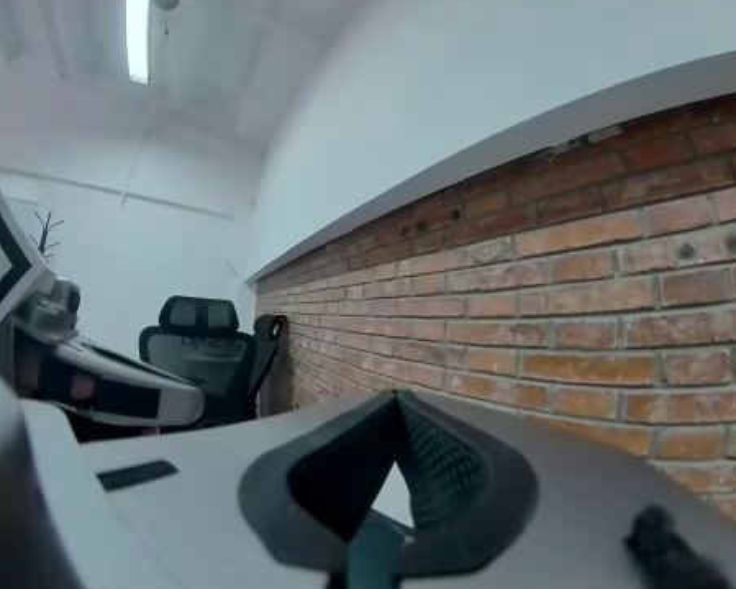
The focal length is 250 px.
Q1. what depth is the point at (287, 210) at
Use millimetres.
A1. Around 1367 mm

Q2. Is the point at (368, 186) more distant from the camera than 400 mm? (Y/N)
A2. Y

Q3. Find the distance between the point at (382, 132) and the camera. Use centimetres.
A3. Around 62.9 cm

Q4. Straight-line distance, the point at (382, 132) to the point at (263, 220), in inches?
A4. Around 68.4 in

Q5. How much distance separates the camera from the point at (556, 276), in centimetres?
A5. Around 36.9 cm

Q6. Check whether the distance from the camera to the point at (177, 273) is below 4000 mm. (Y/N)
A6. Y

